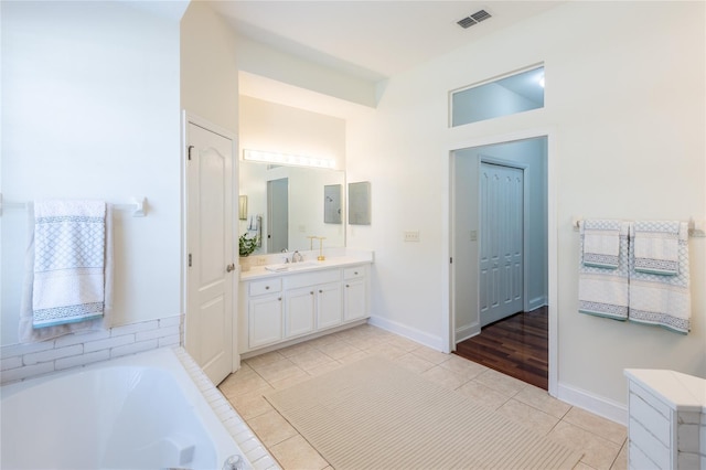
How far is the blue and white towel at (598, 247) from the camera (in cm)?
222.7
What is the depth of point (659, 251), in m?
2.018
